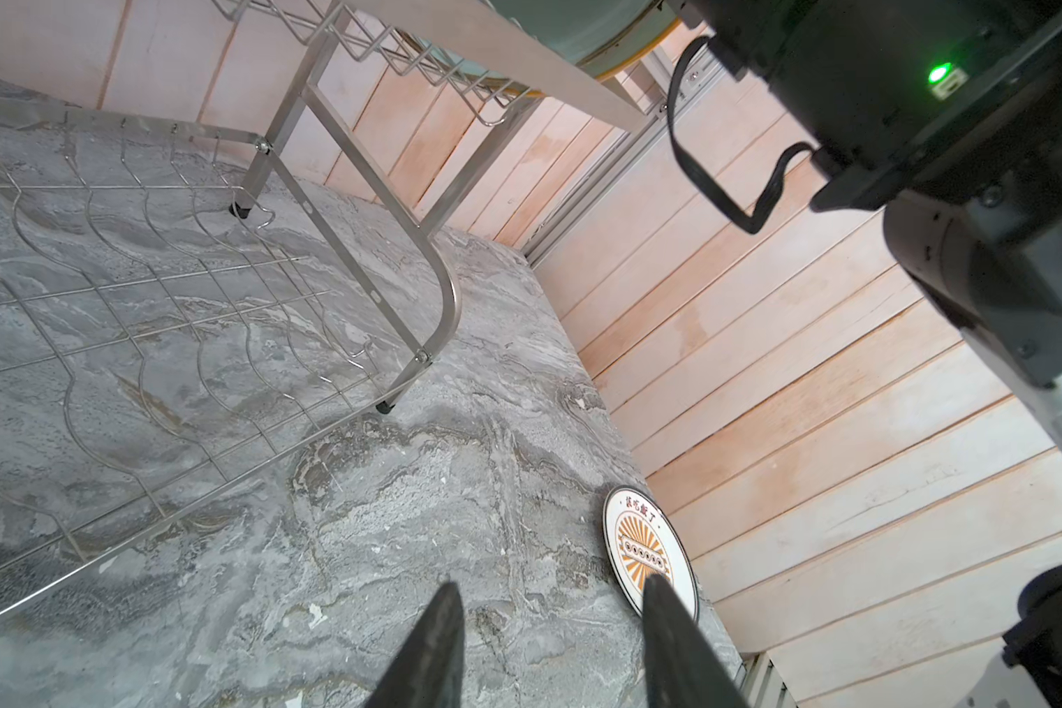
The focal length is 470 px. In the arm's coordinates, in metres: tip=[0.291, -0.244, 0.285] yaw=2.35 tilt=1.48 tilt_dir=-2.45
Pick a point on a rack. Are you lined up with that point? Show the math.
Rack: at (186, 310)
Where the gripper would land, going straight down: below the image
Offset right in the image ≈ -0.149 m
Offset up in the image ≈ 0.257 m
Image right, in the arm's axes = (cos(yaw), sin(yaw)) = (cos(2.35), sin(2.35)) = (-0.703, 0.711)
Image up, in the arm's axes = (-sin(yaw), cos(yaw)) = (-0.711, -0.703)
Move = offset right × image right + offset up × image up = -0.149 × (-0.703, 0.711) + 0.257 × (-0.711, -0.703) = (-0.078, -0.287) m
Target = tip + move = (0.291, -0.244) + (-0.078, -0.287) = (0.213, -0.531) m
Distance to move = √((-0.078)² + (-0.287)²) = 0.297 m
Lined up (within 0.02 m)? 0.297 ≥ 0.02, so no
